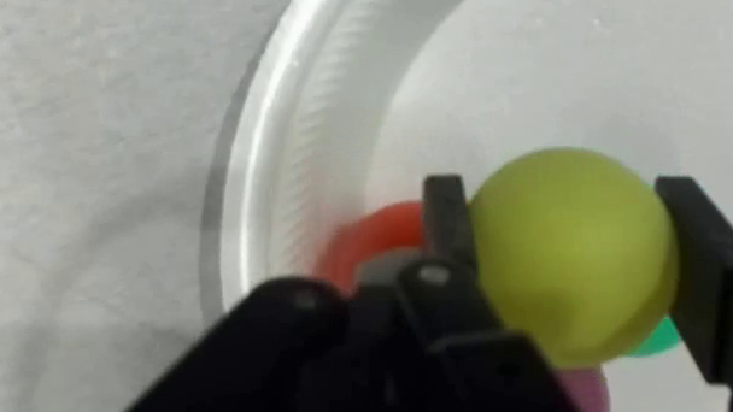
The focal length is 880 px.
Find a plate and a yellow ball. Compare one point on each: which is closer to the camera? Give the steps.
Plate: at (641, 34), depth ~ 23.6 cm
Yellow ball: at (575, 255), depth ~ 14.8 cm
Depths: 14.8 < 23.6
Closer to the camera: yellow ball
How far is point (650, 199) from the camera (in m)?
0.157
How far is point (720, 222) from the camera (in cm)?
14.6
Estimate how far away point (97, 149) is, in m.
0.214
